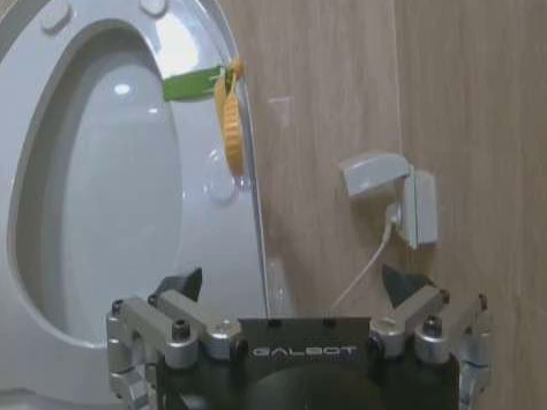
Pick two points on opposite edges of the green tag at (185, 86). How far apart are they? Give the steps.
True span ≈ 6.7 cm
Edge pixels: (163, 92), (216, 80)
Apparent span = √((216 − 163)² + (92 − 80)²) = 54 px
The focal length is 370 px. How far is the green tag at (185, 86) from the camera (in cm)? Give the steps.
Depth = focal length × true span / apparent span = 370 × 6.7 / 54 = 45.9 cm
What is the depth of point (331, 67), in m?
0.728
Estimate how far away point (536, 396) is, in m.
0.406
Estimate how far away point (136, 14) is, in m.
0.482
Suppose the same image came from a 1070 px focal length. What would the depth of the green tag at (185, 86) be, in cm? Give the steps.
Depth = focal length × true span / apparent span = 1070 × 6.7 / 54 = 132.8 cm
